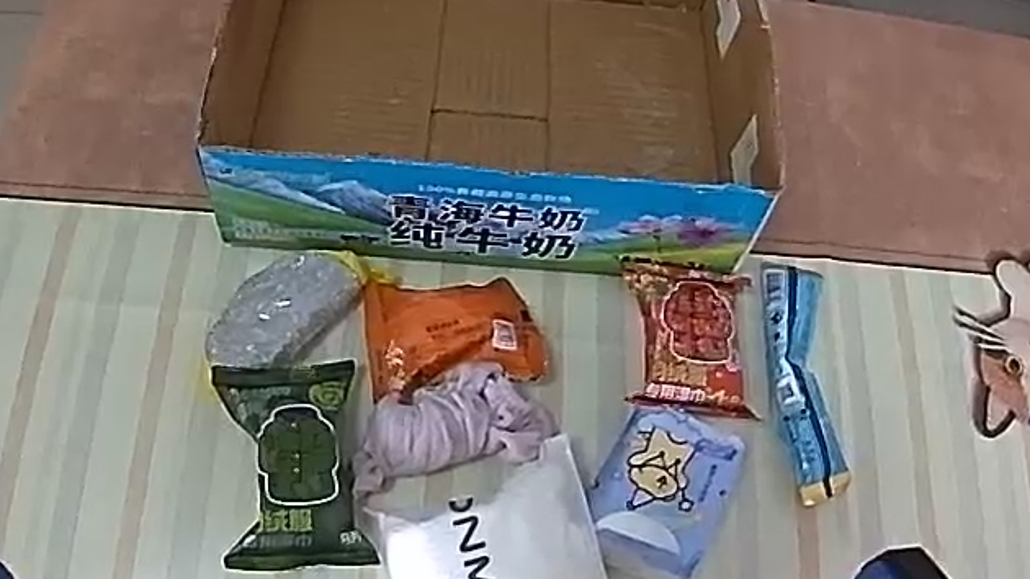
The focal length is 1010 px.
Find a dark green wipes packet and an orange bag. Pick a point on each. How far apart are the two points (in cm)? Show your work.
Dark green wipes packet: pixel (293, 406), depth: about 55.4 cm
Orange bag: pixel (420, 332), depth: about 58.4 cm
Offset in the image plane: about 8.1 cm
Depth offset = 58.4 - 55.4 = 3.0 cm
Distance = sqrt(offset in the image plane^2 + depth offset^2) = sqrt(8.1^2 + 3.0^2) = 8.6 cm
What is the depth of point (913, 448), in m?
0.587
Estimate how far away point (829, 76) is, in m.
0.730
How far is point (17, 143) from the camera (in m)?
0.678
